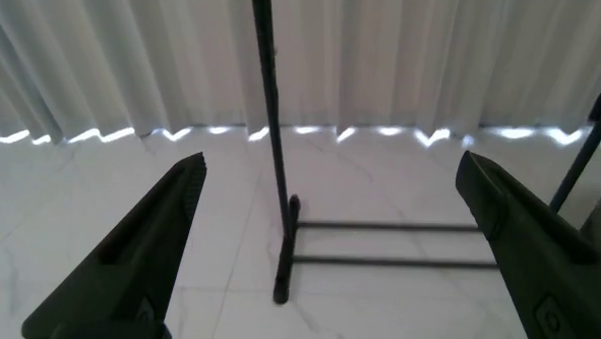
(1) How far is the spot at (591, 79) from where the picture was taken (m)? Roughly is fine. Number only.
Solution: 1.3
(2) How far away does the spot at (445, 182) sit from the point where this was shot (m)? Roughly is fine. Number only.
Solution: 1.2
(3) If you measured from the camera, would the spot at (472, 65) or the spot at (444, 252) be closer?
Solution: spot at (444, 252)
(4) Which one is more distant from the lens: the spot at (410, 326) or the spot at (395, 151)?
Solution: spot at (395, 151)
(5) What distance separates the spot at (456, 229) from the camera (m)? Roughly is fine. Number only.
Solution: 1.0
(6) what's the real distance the spot at (591, 79) to the spot at (410, 326)
Report lengths in m. Roughly is fine. Number only.
Solution: 1.3
